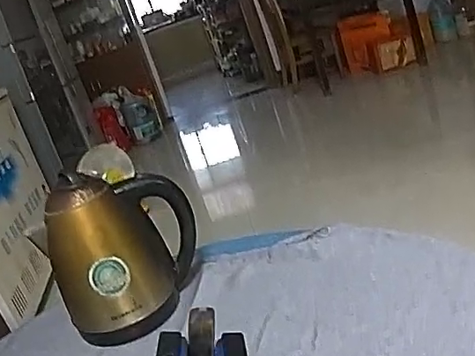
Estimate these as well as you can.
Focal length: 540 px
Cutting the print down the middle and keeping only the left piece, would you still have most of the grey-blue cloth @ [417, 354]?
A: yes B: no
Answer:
B: no
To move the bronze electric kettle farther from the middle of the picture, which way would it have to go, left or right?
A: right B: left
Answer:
B: left
